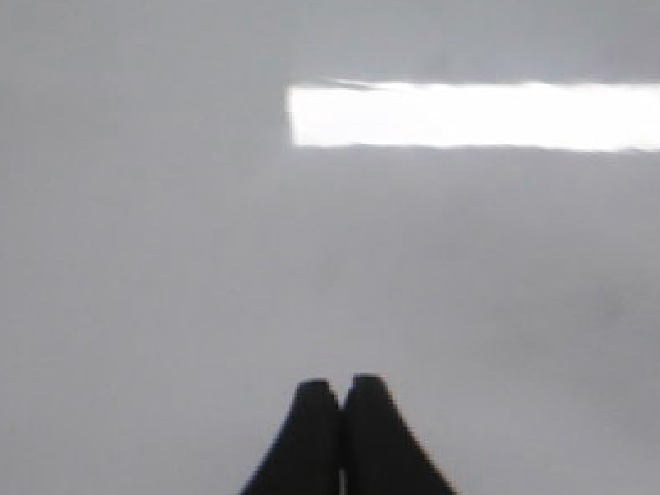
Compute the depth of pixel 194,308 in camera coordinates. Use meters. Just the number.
0.350
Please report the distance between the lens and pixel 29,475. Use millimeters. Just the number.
335
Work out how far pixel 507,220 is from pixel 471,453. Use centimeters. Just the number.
9.6
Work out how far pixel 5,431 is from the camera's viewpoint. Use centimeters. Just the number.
34.2
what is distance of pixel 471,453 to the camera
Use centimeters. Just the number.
31.7
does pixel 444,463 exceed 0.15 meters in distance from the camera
Yes
